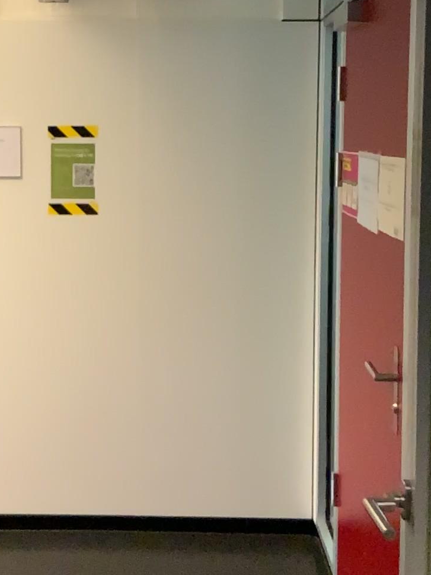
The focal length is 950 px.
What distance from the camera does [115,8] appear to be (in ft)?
12.4

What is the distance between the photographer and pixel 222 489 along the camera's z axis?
4.11 meters

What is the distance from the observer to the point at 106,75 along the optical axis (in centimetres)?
382

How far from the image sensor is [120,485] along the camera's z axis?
4.08 meters

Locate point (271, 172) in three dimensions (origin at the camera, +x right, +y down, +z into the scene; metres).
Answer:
(0.23, -0.47, 3.90)

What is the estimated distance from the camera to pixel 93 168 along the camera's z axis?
388 centimetres

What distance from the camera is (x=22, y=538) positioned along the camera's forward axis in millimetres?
4032

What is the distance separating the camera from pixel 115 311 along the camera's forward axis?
3.97 meters

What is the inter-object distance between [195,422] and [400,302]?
5.56 ft

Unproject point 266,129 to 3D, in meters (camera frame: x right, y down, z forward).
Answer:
(0.21, -0.65, 3.88)

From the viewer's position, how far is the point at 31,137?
3852 mm

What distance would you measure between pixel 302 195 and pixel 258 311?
0.51 meters

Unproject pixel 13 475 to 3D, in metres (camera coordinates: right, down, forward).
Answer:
(-0.85, 0.78, 4.06)

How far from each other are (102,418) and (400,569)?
240 cm

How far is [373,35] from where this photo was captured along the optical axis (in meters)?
2.74
